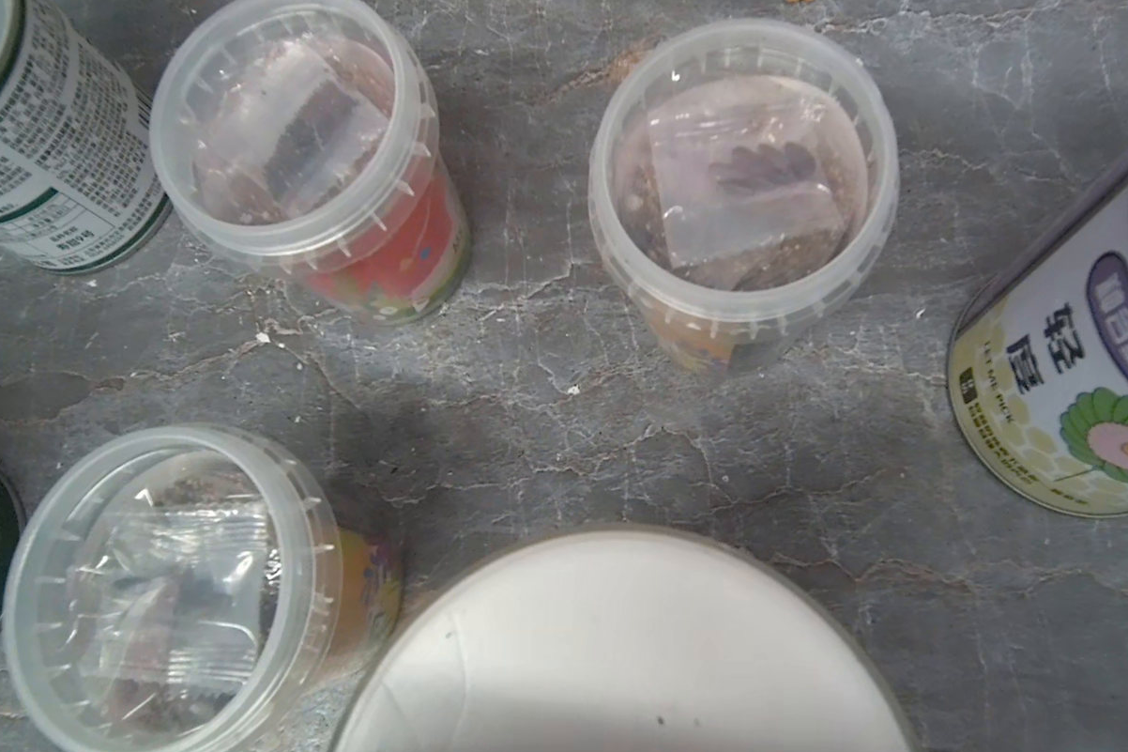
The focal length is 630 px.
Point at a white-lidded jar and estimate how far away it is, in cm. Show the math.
Location: (749, 86)
Edges: (612, 275), (876, 89)
Apparent size = sqrt((876 - 612)^2 + (275 - 89)^2) = 323 px
Real size ≈ 7.0 cm
Depth = focal length * real size / apparent size = 630 * 7.0 / 323 = 13.7 cm
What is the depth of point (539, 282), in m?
0.212
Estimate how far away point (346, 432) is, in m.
0.208
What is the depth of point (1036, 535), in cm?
18.1
